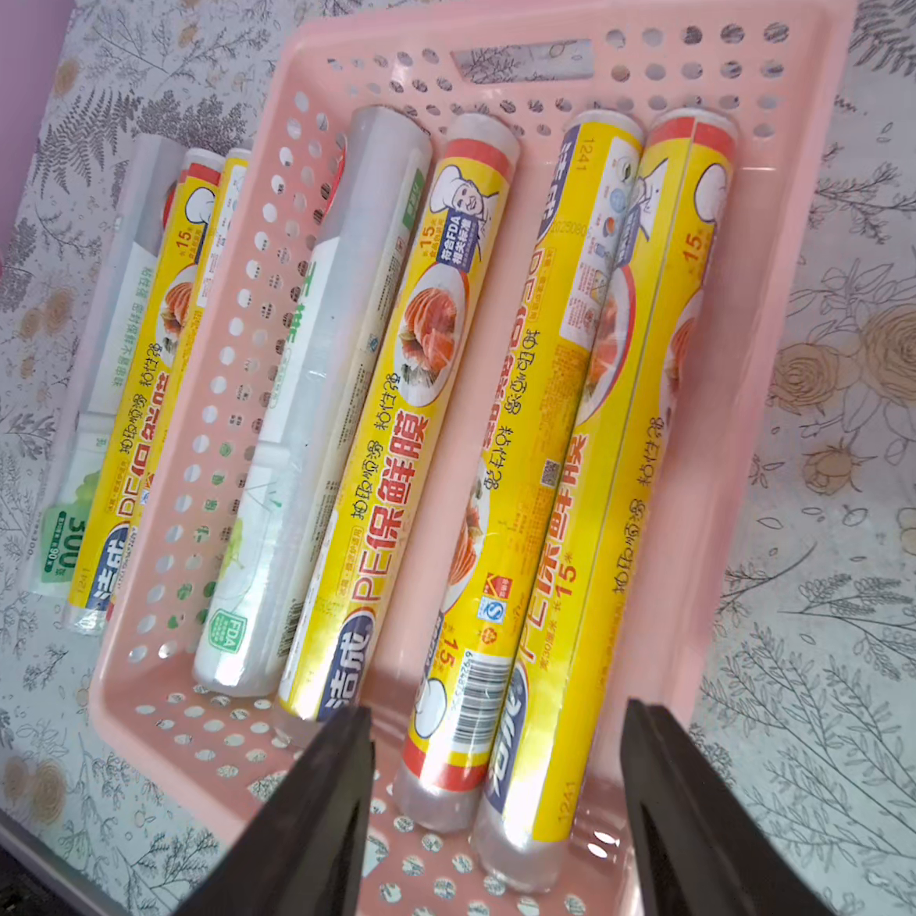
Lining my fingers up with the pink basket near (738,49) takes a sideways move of 0.092 metres to the right.
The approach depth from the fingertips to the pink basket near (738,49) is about 0.180 metres.
